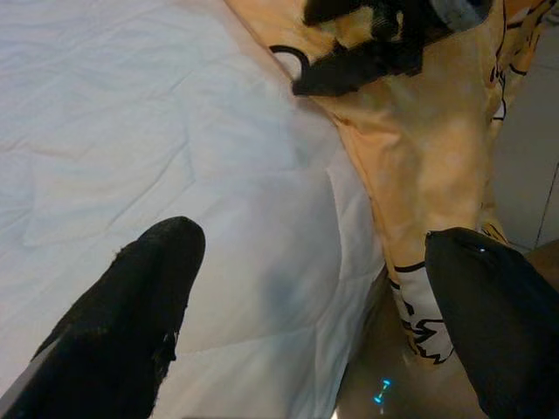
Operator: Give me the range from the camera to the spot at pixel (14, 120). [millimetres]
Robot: around 273 millimetres
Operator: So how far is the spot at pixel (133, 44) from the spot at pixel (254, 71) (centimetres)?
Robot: around 11 centimetres
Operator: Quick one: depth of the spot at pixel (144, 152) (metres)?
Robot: around 0.24 metres
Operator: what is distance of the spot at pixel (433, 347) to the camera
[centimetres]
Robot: around 38 centimetres
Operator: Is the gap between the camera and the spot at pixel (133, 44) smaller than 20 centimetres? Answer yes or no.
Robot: no
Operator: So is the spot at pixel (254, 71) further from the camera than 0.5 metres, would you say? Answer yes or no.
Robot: no
